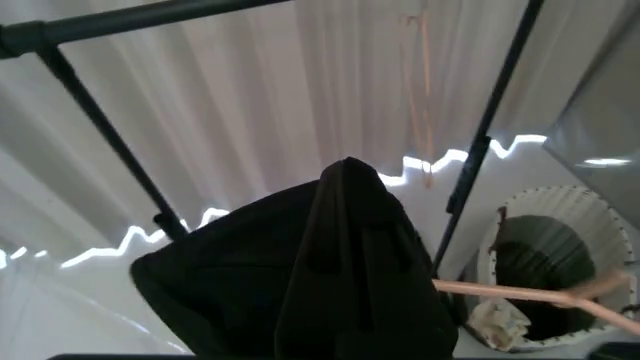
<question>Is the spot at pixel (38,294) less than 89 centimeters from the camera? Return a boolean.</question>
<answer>false</answer>
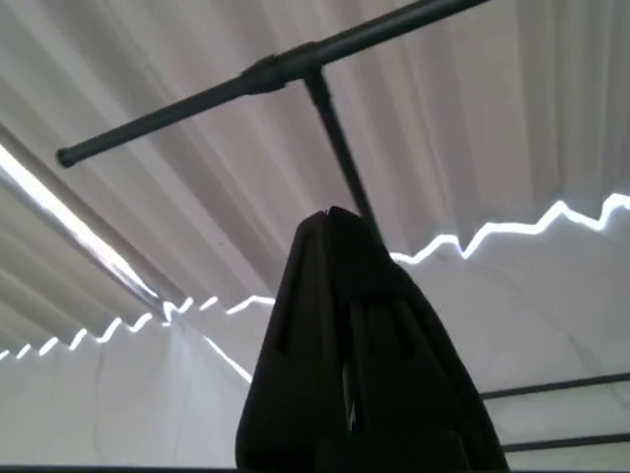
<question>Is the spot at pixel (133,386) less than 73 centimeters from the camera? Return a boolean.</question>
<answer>false</answer>
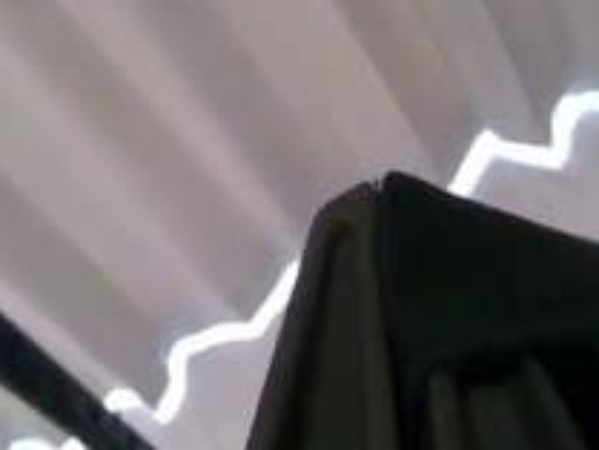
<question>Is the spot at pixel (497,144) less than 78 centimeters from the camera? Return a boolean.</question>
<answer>false</answer>
